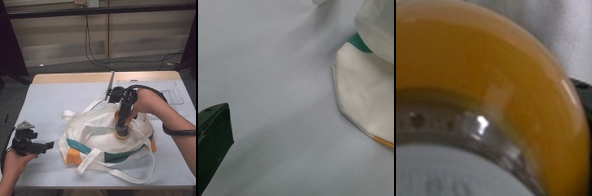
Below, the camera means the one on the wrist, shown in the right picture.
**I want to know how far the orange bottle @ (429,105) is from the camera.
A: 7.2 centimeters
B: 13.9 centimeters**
A

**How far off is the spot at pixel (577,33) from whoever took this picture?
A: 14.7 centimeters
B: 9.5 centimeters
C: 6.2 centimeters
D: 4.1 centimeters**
A

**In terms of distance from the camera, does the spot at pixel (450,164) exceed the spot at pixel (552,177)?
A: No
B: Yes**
A

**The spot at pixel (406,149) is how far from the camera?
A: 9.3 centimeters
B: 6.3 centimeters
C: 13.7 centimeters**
B

